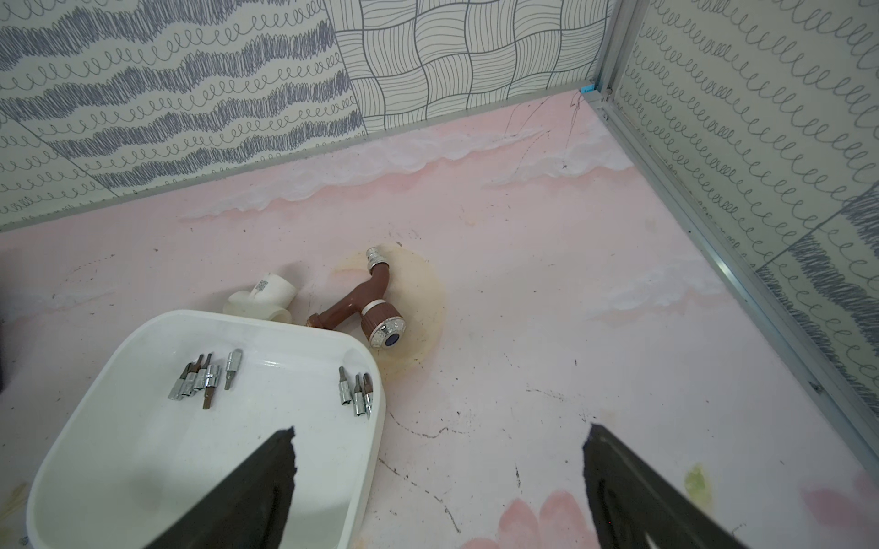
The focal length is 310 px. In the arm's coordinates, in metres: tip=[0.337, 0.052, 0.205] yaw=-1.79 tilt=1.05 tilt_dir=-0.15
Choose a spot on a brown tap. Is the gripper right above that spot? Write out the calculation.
Brown tap: pixel (382, 325)
Spot straight below the gripper: (462, 471)
Offset right in the picture: about -0.066 m
Offset up in the picture: about 0.103 m
Picture right, in the arm's axes = (cos(yaw), sin(yaw)) = (cos(-1.79), sin(-1.79)) = (-0.217, -0.976)
Picture up, in the arm's axes = (-sin(yaw), cos(yaw)) = (0.976, -0.217)
Move = offset right * picture right + offset up * picture up = -0.066 * (-0.217, -0.976) + 0.103 * (0.976, -0.217) = (0.115, 0.042) m
New position = tip + move = (0.337, 0.052) + (0.115, 0.042) = (0.452, 0.094) m
Distance to move = sqrt(0.115^2 + 0.042^2) = 0.122 m
Lined up (within 0.02 m)? 0.122 >= 0.02, so no
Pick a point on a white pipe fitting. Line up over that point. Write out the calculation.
White pipe fitting: pixel (263, 304)
Spot straight below the gripper: (462, 471)
Offset right in the picture: about -0.193 m
Offset up in the picture: about 0.131 m
Picture right, in the arm's axes = (cos(yaw), sin(yaw)) = (cos(-1.79), sin(-1.79)) = (-0.217, -0.976)
Picture up, in the arm's axes = (-sin(yaw), cos(yaw)) = (0.976, -0.217)
Move = offset right * picture right + offset up * picture up = -0.193 * (-0.217, -0.976) + 0.131 * (0.976, -0.217) = (0.170, 0.160) m
New position = tip + move = (0.337, 0.052) + (0.170, 0.160) = (0.507, 0.212) m
Distance to move = sqrt(0.170^2 + 0.160^2) = 0.233 m
Lined up to begin with (within 0.02 m)? 0.233 >= 0.02, so no
